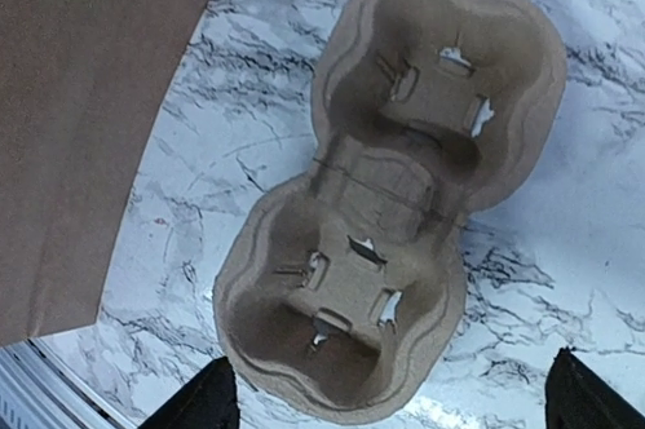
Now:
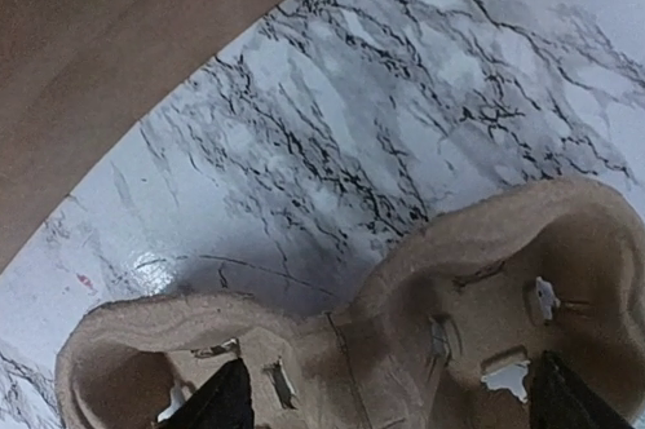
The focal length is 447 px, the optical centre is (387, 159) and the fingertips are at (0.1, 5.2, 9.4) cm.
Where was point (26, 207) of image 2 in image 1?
[110, 197]
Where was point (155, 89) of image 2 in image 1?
[162, 76]
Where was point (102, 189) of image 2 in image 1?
[153, 155]
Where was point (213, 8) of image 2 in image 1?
[170, 9]
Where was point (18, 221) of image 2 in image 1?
[108, 213]
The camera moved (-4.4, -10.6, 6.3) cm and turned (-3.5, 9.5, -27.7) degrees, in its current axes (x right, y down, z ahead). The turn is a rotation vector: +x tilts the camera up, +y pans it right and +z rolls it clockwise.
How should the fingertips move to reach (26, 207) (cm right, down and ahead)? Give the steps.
Same point in image 1: (110, 197)
Lens distortion: too large to triangulate
Estimated depth ≈ 13.6 cm
Right of the camera ≈ -14.3 cm
Down from the camera ≈ 1.9 cm
From the fingertips = (right, down, depth) - fingertips = (-14.3, 1.9, 13.6) - (0.1, 5.2, 9.4) = (-14.4, -3.3, 4.2) cm
Between the fingers? no
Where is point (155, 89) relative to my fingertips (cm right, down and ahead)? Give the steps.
Same point in image 1: (162, 76)
Lens distortion: too large to triangulate
Estimated depth ≈ 15.5 cm
Right of the camera ≈ -8.9 cm
Down from the camera ≈ -2.7 cm
From the fingertips = (right, down, depth) - fingertips = (-8.9, -2.7, 15.5) - (0.1, 5.2, 9.4) = (-9.0, -7.9, 6.1) cm
Between the fingers? no
